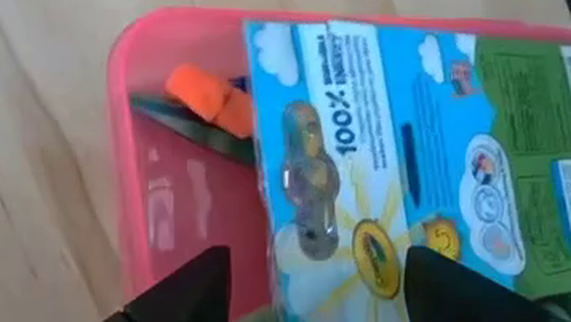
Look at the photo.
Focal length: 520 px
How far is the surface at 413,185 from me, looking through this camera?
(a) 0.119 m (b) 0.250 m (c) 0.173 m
(a) 0.119 m
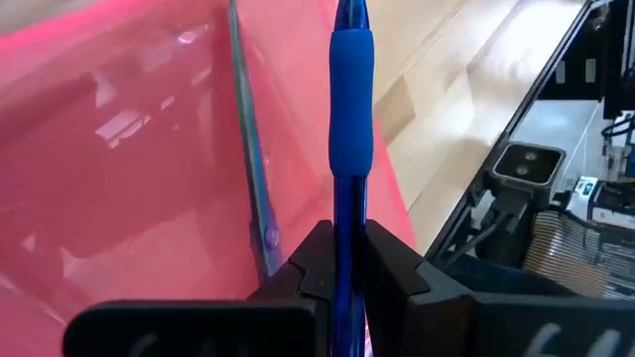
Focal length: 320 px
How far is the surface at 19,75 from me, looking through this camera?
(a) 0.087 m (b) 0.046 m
(a) 0.087 m
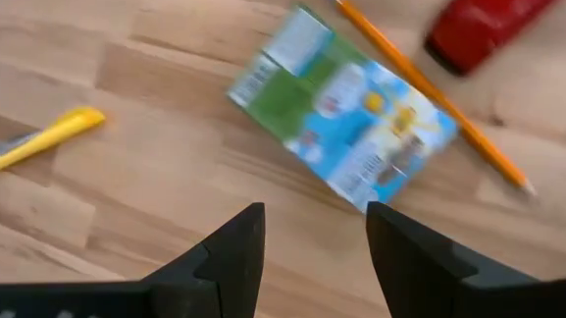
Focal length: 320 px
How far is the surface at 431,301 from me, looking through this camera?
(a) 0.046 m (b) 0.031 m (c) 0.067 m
(c) 0.067 m
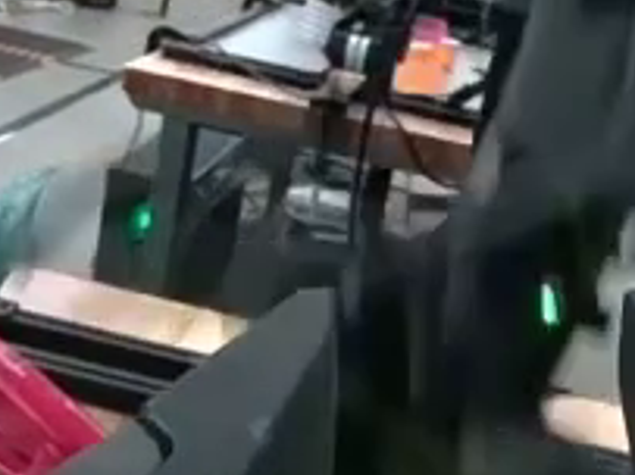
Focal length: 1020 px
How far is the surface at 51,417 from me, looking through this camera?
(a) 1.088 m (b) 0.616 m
(b) 0.616 m
